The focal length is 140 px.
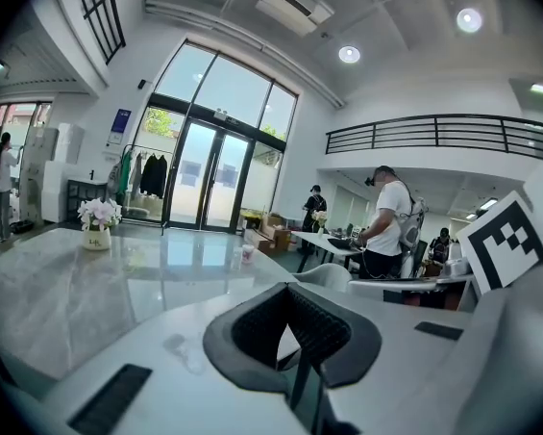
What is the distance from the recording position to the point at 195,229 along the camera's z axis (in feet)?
10.02

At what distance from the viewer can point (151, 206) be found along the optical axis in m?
2.57

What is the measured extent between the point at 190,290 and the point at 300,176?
3.90 meters

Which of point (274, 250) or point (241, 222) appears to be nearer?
point (274, 250)

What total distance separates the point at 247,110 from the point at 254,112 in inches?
7.17

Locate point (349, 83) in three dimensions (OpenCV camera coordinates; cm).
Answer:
(241.0, -431.9, 321.2)

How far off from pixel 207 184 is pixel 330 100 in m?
4.40

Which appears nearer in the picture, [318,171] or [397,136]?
[397,136]

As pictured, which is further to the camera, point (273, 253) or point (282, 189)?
point (282, 189)

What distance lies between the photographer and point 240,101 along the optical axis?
2.92m

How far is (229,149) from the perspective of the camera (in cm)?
310.3

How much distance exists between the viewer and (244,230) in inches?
132.98

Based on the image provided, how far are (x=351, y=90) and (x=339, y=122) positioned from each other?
1.19 m

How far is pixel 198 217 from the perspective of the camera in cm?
305.6

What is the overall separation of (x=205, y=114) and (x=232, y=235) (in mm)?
2790

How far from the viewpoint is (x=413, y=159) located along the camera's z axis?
75.96 inches

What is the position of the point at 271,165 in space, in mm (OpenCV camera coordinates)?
(-11, -1389, 3715)

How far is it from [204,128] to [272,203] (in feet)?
8.07

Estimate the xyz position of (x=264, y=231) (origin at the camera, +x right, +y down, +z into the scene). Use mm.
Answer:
(-153, 317, 3286)

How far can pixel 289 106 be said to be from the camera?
11.814 feet

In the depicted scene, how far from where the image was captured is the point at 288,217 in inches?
156.40
